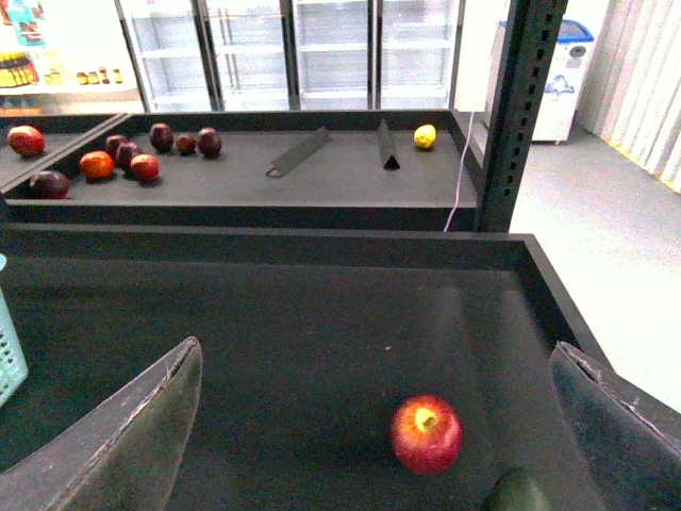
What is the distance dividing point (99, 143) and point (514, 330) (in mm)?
1308

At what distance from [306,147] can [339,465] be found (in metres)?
1.017

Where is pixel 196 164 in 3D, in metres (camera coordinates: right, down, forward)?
(-0.435, -0.290, 1.272)

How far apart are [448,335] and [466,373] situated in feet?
0.250

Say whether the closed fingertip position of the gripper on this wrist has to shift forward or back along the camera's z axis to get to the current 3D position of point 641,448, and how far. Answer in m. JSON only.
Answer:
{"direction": "back", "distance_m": 0.027}

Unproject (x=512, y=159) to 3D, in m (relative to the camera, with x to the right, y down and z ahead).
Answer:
(0.289, -0.171, 0.712)

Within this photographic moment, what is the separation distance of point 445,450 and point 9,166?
153.1cm

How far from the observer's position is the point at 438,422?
1.531 feet

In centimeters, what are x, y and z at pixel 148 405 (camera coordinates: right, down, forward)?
(-3.5, 2.6, 7.6)

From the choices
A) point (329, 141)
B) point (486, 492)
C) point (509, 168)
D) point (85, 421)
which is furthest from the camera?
point (329, 141)

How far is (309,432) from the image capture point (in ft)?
1.733

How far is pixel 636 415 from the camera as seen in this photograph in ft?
0.242

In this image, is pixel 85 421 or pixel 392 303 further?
pixel 392 303

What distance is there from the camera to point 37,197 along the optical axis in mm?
1073

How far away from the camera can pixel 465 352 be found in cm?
63.7

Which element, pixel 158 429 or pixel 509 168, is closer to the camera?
pixel 158 429

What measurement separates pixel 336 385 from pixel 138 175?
35.53 inches

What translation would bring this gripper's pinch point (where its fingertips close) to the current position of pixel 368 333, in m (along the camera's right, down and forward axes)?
(0.036, 0.094, 0.574)

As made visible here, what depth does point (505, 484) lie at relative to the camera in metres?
0.433

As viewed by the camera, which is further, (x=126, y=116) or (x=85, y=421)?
(x=126, y=116)

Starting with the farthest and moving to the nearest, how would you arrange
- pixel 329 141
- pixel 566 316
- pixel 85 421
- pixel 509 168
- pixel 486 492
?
pixel 329 141, pixel 509 168, pixel 566 316, pixel 486 492, pixel 85 421

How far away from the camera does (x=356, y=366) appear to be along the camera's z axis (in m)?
0.617

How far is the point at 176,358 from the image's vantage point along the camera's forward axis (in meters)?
0.088

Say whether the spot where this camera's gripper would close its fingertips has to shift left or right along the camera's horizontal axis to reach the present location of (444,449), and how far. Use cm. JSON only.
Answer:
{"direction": "right", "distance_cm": 10.3}

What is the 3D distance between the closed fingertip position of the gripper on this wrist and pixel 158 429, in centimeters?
4.8

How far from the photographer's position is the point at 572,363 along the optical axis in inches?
3.59

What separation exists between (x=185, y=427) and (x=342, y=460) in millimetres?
456
